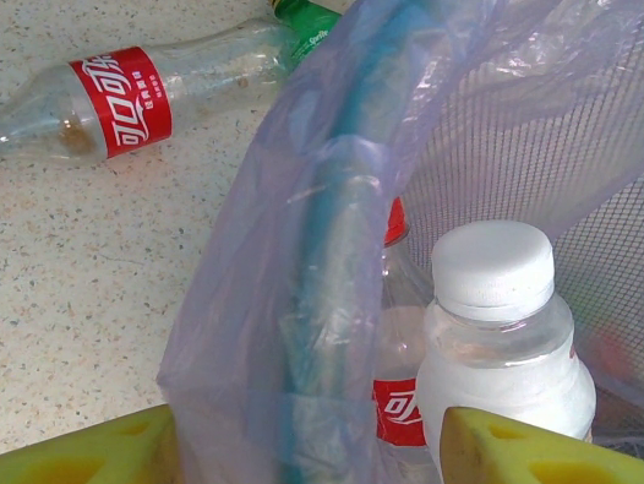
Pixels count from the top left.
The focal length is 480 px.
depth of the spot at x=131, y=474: 6.4 centimeters
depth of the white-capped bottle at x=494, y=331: 16.6 centimeters
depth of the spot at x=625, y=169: 21.7 centimeters
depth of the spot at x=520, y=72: 17.7 centimeters
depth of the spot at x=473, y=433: 7.6 centimeters
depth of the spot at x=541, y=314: 16.6 centimeters
